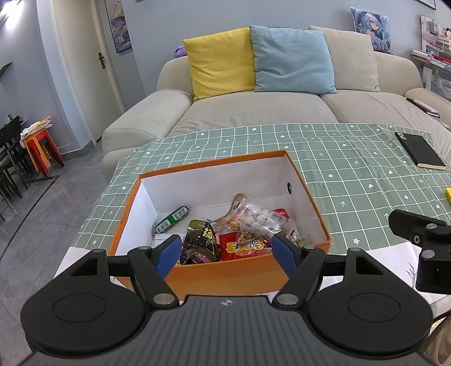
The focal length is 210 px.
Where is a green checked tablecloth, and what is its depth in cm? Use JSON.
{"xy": [352, 180], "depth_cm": 44.5}
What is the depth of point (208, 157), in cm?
62.0
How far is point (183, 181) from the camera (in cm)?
41.1
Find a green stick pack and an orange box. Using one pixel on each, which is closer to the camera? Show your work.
Green stick pack: pixel (172, 219), depth ≈ 41.6 cm
Orange box: pixel (197, 274), depth ≈ 23.6 cm
Depths: 23.6 < 41.6
Answer: orange box
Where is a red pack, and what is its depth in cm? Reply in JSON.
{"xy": [242, 247], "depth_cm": 33.5}
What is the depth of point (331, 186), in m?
0.447
